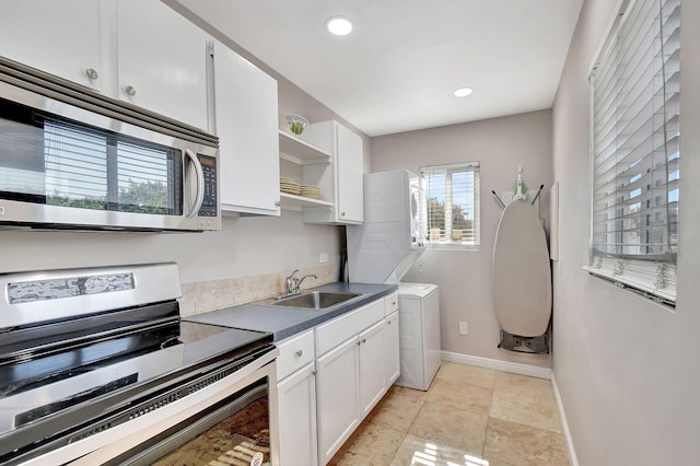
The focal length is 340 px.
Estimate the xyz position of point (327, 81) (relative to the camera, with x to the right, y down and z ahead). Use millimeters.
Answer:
(-171, -1154, 2578)

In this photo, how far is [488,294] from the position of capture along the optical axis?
3.41 m

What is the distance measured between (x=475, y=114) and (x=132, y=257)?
121 inches

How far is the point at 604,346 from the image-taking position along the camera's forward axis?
135cm

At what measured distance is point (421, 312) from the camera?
2938mm

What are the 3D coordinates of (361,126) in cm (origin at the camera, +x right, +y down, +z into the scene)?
(12, -113, 359)

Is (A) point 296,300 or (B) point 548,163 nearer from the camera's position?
(A) point 296,300

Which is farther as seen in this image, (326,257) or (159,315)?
(326,257)

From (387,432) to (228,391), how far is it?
5.22 ft

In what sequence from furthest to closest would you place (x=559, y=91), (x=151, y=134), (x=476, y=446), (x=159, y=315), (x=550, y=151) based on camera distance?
(x=550, y=151) → (x=559, y=91) → (x=476, y=446) → (x=159, y=315) → (x=151, y=134)

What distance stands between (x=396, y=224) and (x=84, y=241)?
7.24 feet

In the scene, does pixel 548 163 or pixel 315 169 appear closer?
pixel 315 169

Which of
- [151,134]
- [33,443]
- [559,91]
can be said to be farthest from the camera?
[559,91]

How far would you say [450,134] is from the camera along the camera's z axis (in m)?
3.58

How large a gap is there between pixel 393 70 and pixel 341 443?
2.46m

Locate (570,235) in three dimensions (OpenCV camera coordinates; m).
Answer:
(1.35, 0.02, 2.07)

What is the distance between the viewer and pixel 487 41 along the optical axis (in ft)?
6.79

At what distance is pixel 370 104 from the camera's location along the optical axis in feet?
9.87

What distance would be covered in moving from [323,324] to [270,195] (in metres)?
0.76

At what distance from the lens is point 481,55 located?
223cm

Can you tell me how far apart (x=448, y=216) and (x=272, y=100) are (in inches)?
92.4

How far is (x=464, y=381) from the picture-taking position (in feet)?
10.2

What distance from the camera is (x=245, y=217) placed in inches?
83.5
